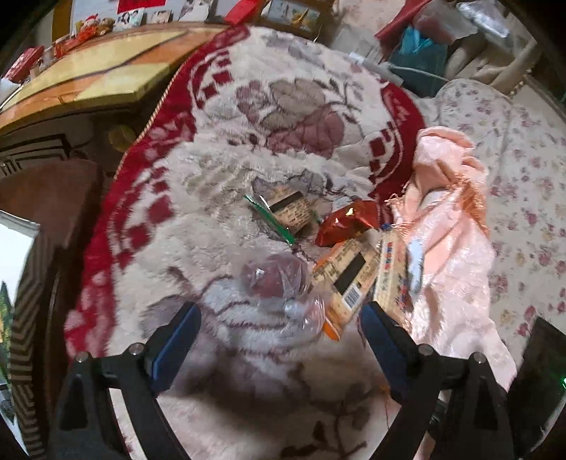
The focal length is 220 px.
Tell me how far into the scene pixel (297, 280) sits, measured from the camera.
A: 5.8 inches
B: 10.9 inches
A

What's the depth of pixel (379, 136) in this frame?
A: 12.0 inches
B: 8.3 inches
A

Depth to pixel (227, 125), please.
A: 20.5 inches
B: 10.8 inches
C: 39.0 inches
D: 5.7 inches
B

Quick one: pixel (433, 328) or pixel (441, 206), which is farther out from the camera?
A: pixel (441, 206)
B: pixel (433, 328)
A

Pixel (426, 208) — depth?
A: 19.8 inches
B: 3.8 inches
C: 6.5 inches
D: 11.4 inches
D

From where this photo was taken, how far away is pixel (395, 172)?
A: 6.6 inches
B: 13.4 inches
B

